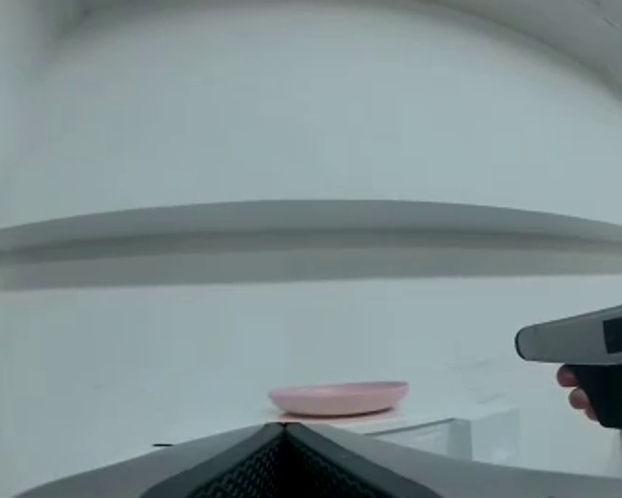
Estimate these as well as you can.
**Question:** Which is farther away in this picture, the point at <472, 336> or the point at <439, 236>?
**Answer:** The point at <439, 236> is further.

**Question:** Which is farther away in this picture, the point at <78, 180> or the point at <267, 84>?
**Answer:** The point at <267, 84> is further.

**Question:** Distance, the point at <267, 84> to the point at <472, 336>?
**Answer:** About 1029 mm.

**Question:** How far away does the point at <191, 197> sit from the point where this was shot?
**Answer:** 661 mm, roughly.

